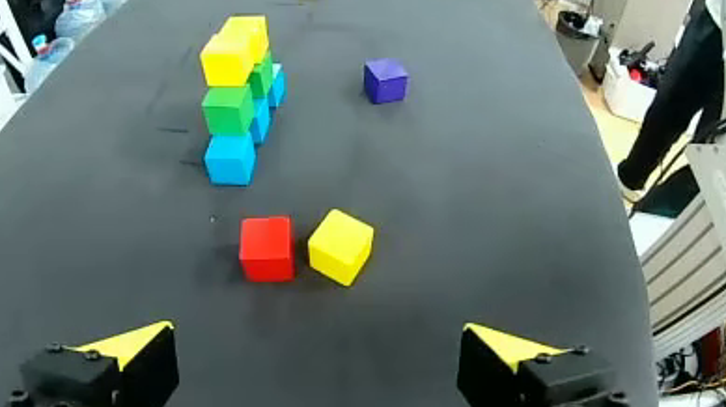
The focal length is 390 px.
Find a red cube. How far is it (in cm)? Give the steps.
Pixel: (267, 247)
Edge pixels: (266, 219), (266, 280)
Apparent size = 280 - 219 = 61 px
True size ≈ 4.0 cm
Distance from the camera = focal length · true size / apparent size = 390 · 4.0 / 61 = 25.6 cm
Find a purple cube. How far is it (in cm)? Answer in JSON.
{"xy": [383, 73], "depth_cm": 34.4}
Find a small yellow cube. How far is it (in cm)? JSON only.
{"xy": [251, 27], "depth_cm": 29.0}
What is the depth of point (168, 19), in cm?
51.0
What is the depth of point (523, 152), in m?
0.319
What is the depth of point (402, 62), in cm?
40.7
